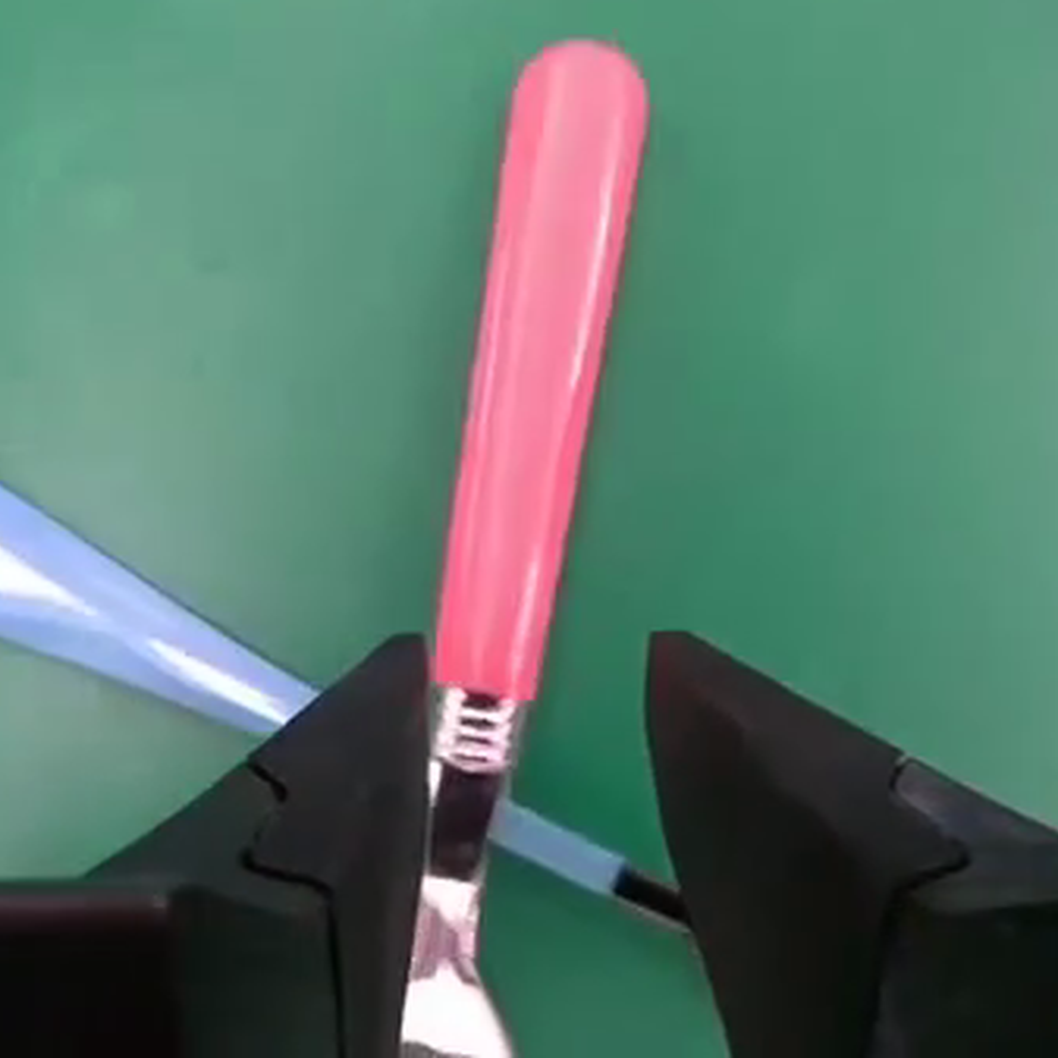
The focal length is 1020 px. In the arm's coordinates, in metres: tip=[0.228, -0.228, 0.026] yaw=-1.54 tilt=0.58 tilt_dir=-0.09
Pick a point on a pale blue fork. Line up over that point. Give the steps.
Pale blue fork: pixel (29, 594)
Where the gripper would land: (519, 687)
Error right in the image ≈ -0.064 m
Error up in the image ≈ 0.013 m
Image right, in the arm's axes = (cos(yaw), sin(yaw)) = (cos(-1.54), sin(-1.54)) = (0.031, -1.000)
Image up, in the arm's axes = (-sin(yaw), cos(yaw)) = (1.000, 0.031)
Move = error right × image right + error up × image up = -0.064 × (0.031, -1.000) + 0.013 × (1.000, 0.031) = (0.011, 0.064) m
Goal = tip + move = (0.228, -0.228) + (0.011, 0.064) = (0.239, -0.164) m
Distance to move = √(0.011² + 0.064²) = 0.065 m
Already lined up (within 0.02 m)? 0.065 ≥ 0.02, so no
